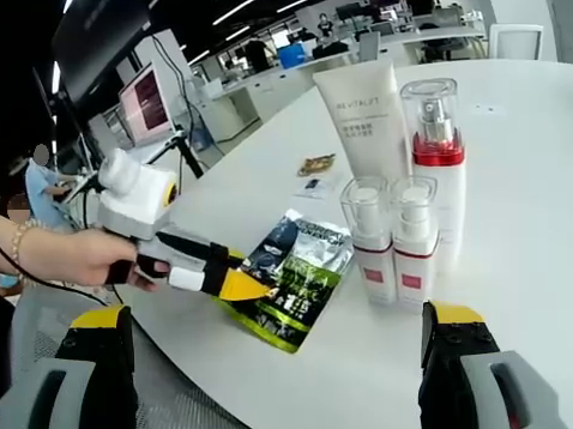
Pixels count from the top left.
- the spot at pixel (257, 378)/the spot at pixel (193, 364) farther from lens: the spot at pixel (193, 364)
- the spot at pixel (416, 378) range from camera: 14.4 cm
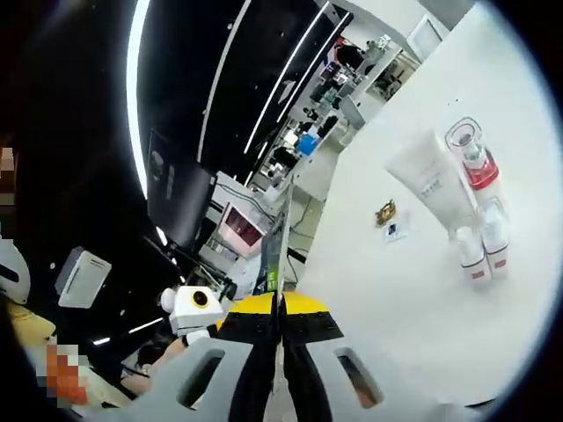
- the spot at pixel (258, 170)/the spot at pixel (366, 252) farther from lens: the spot at pixel (258, 170)
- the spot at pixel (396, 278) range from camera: 26.3 cm
